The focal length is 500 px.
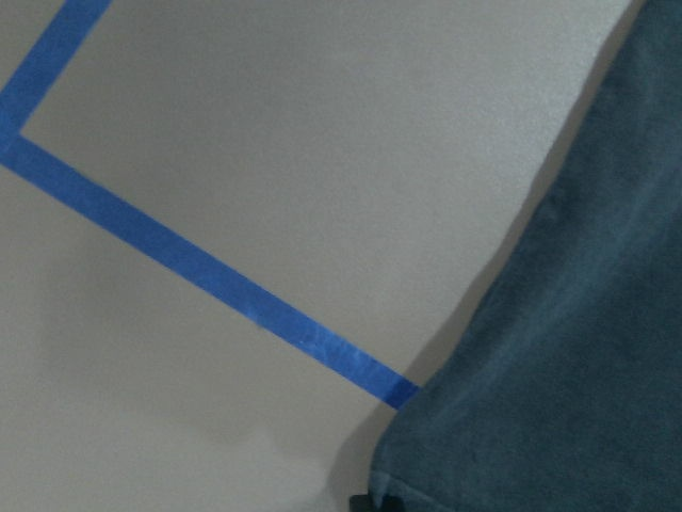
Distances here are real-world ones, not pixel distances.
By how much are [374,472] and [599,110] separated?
141 mm

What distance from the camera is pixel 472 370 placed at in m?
0.16

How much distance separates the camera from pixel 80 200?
14.4cm

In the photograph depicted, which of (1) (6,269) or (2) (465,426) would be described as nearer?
(1) (6,269)

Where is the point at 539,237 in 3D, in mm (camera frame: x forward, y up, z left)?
(165, 7, -66)

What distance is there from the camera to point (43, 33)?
14.1 centimetres

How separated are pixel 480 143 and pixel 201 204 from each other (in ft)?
0.30

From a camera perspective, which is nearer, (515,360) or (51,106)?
(51,106)

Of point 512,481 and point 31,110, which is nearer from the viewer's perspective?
point 31,110

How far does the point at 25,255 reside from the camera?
5.62 inches

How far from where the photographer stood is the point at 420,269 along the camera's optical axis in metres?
0.16

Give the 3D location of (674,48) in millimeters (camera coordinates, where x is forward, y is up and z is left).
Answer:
(168, 72, -114)

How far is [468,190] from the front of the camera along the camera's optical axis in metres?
0.16

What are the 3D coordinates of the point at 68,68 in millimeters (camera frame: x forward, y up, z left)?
(142, 55, 79)

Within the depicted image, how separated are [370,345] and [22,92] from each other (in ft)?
0.41

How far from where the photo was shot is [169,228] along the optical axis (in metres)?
0.15

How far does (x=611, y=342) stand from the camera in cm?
17.3

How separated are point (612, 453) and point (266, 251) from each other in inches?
5.50

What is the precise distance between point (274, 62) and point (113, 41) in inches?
1.83

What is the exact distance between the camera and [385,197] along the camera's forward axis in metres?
0.16

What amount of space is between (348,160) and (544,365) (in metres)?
0.10
